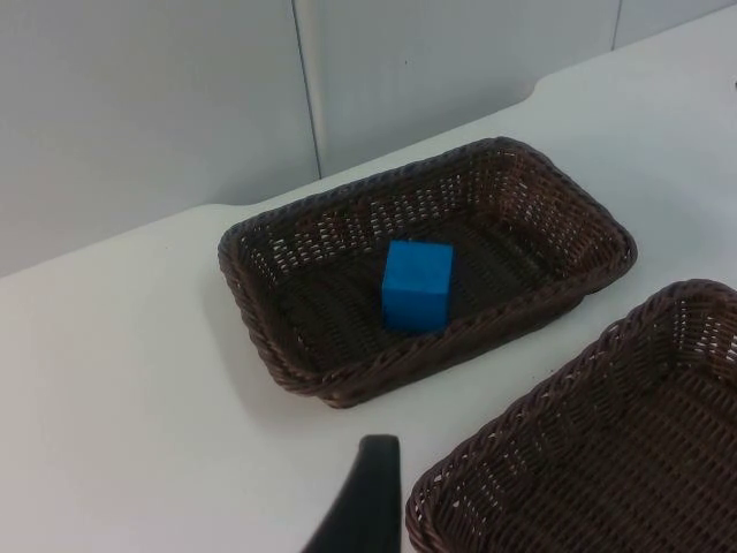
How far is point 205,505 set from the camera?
483 mm

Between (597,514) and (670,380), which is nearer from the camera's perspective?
(597,514)

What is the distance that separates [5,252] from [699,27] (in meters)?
0.84

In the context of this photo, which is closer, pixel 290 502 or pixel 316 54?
pixel 290 502

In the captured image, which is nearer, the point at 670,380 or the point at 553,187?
the point at 670,380

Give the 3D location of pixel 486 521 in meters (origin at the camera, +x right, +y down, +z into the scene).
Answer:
(0.071, 0.145, 0.445)

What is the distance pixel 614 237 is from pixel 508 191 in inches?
4.92

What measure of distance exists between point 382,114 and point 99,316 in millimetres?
353

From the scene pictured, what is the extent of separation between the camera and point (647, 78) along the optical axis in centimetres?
81.9

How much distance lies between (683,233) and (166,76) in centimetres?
47.5

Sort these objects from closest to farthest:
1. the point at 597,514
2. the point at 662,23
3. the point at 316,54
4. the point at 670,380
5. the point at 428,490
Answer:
the point at 428,490 < the point at 597,514 < the point at 670,380 < the point at 316,54 < the point at 662,23

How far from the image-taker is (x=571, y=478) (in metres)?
0.47

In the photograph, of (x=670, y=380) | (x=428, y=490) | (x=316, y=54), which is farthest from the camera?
(x=316, y=54)

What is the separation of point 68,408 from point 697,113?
0.68 meters

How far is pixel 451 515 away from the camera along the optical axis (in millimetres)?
422

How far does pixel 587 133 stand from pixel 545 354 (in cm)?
31.1

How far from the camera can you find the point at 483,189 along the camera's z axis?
25.45 inches

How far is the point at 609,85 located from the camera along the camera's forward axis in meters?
0.81

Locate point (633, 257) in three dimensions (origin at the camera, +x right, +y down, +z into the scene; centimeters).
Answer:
(19.3, -2.4, 52.6)

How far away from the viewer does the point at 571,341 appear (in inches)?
22.02

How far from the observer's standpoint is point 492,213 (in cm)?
64.7

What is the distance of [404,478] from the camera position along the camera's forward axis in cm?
48.6

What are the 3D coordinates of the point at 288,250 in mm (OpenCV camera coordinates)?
(-72, -33, 595)
